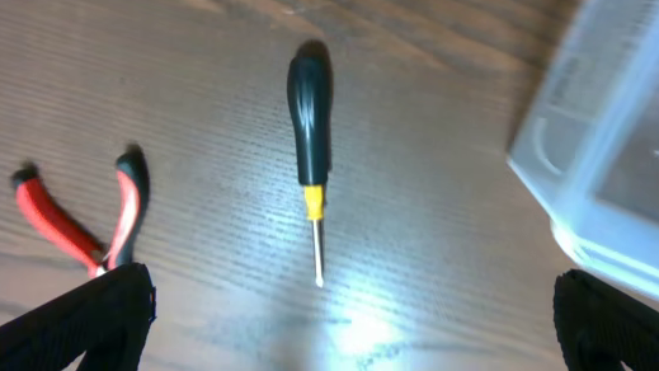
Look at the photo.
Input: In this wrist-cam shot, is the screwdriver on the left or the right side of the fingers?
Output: left
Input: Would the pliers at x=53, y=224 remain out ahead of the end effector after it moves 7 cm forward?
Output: yes
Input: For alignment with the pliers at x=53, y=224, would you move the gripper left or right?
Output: left
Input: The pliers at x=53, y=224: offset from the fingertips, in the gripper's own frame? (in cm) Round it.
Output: 19 cm left, 9 cm down and 14 cm forward
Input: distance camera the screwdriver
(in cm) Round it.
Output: about 23 cm
